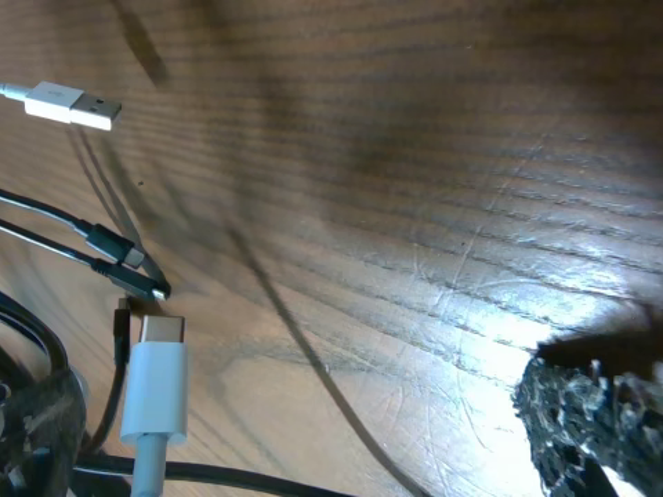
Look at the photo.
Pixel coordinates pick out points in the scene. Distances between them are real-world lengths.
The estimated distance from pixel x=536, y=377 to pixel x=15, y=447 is 9cm.
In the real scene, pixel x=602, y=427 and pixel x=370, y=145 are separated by 7cm, point to point.
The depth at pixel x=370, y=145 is 10cm.
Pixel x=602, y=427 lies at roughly 7cm from the camera.
